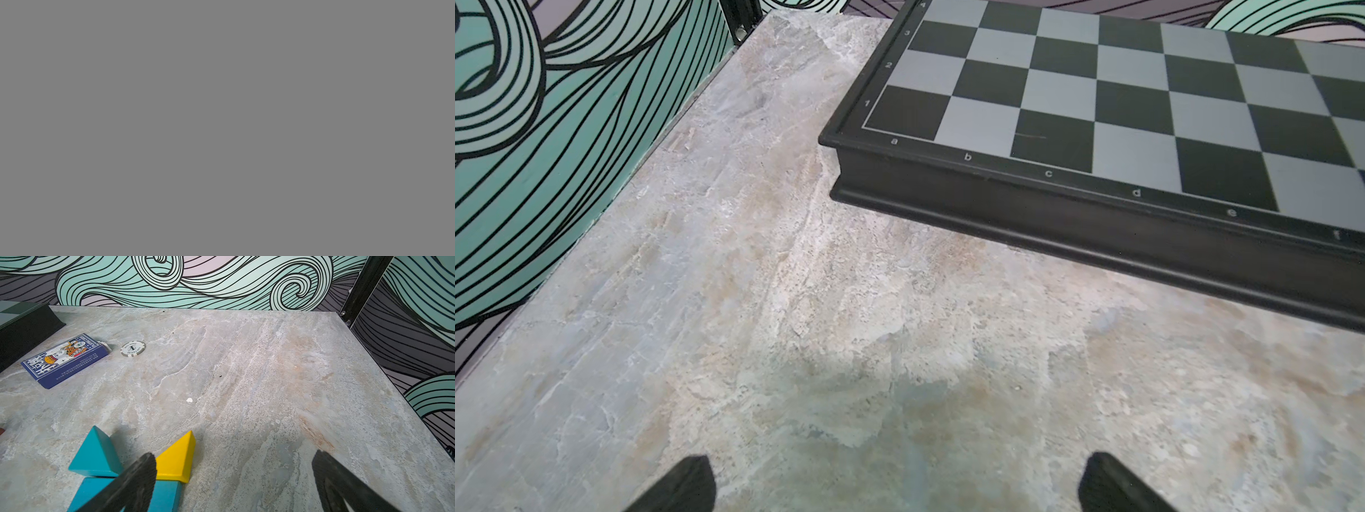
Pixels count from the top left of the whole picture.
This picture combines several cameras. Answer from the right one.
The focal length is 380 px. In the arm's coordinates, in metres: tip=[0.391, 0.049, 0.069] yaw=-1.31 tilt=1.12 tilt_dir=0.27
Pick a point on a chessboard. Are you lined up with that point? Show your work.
Chessboard: at (1178, 116)
Spot straight below the gripper: (899, 502)
Gap right in the picture ≈ 0.158 m
Gap up in the picture ≈ 0.166 m
Picture right, in the arm's axes = (cos(yaw), sin(yaw)) = (cos(-1.31), sin(-1.31)) = (0.258, -0.966)
Picture up, in the arm's axes = (-sin(yaw), cos(yaw)) = (0.966, 0.258)
Move = gap right × picture right + gap up × picture up = 0.158 × (0.258, -0.966) + 0.166 × (0.966, 0.258) = (0.201, -0.110) m
Goal = tip + move = (0.391, 0.049) + (0.201, -0.110) = (0.592, -0.061) m
Length of the move = √(0.201² + (-0.110)²) = 0.229 m
Lined up (within 0.02 m)? 0.229 ≥ 0.02, so no
